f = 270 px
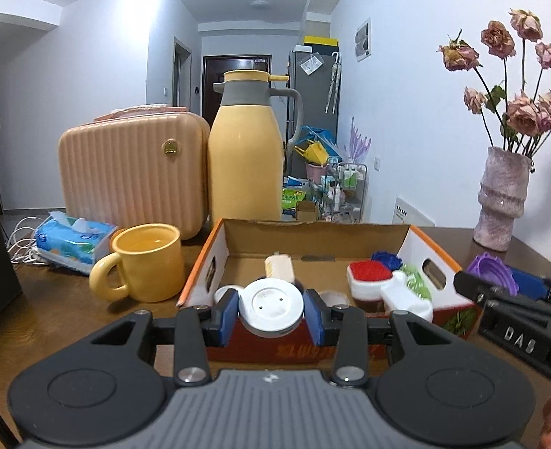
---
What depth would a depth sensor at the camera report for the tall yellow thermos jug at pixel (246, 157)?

Approximately 43cm.

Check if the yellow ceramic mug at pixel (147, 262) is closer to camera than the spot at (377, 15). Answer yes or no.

Yes.

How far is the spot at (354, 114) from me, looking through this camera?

The camera is 224cm from the spot at (354, 114).

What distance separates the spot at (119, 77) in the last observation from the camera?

Depth: 210cm.

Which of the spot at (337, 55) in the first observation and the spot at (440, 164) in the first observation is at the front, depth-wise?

The spot at (440, 164) in the first observation is nearer.

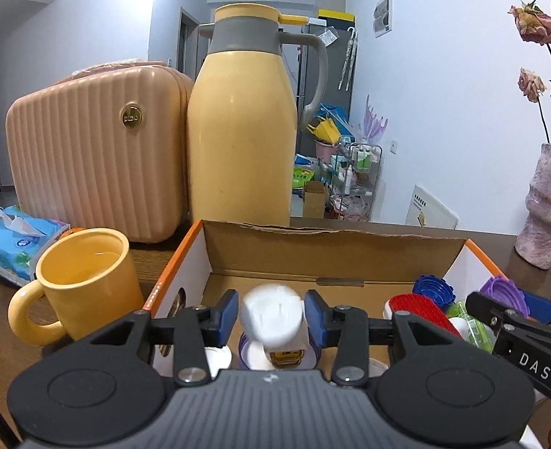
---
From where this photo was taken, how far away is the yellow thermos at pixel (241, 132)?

Depth: 28cm.

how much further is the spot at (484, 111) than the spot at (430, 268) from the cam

by 45cm

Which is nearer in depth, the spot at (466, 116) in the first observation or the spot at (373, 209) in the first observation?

Pretty sure it's the spot at (466, 116) in the first observation.

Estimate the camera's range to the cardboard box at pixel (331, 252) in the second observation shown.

About 29cm.

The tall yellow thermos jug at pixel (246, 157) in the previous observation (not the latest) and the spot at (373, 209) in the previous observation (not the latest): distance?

It's about 163cm.

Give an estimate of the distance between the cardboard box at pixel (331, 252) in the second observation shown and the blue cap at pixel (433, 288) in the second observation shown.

Somewhere around 13cm.

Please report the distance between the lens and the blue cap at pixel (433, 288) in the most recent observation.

I'd say 27cm.

